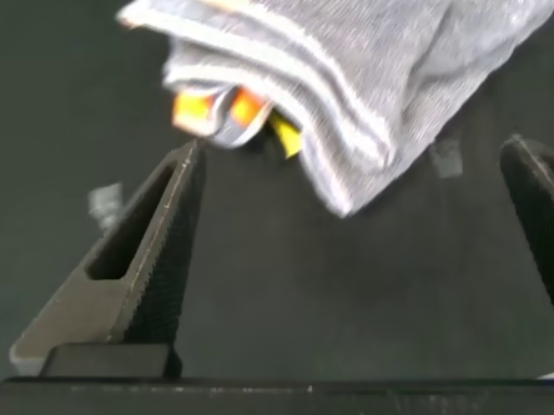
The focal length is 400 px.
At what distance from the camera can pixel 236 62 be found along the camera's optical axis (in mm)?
187

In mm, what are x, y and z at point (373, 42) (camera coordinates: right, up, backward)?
(45, 77, -184)

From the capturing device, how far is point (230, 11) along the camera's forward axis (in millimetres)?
178

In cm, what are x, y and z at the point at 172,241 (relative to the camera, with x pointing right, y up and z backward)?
(-2.3, -0.7, -9.1)

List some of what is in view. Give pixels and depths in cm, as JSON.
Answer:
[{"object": "grey towel", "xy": [366, 54], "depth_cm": 18.4}]

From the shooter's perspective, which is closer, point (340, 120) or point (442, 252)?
point (340, 120)

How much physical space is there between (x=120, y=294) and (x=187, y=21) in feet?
0.481

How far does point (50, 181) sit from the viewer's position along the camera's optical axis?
0.262 meters

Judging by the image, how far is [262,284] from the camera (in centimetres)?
27.3

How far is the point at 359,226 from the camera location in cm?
27.3

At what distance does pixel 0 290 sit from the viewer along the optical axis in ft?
0.870

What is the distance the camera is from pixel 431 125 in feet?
0.726

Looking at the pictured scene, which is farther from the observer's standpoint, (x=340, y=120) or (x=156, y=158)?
(x=156, y=158)

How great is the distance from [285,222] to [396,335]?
112mm

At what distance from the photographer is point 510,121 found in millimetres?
272

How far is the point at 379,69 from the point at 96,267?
15.6 cm

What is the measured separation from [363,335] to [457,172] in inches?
5.15
